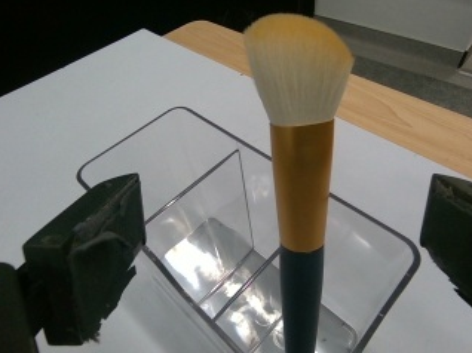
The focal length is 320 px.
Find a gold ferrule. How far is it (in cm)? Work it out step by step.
Position in the image: (302, 143)
Edges: (275, 186), (328, 186)
Size in the image = 328 − 275 = 53 px
Real size ≈ 1.8 cm
Depth = focal length × real size ÷ size in the image = 320 × 1.8 ÷ 53 = 10.9 cm
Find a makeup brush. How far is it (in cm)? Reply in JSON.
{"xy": [299, 54], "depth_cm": 8.7}
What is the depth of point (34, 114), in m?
0.34
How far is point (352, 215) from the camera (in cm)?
11.6
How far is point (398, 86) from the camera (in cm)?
141.5
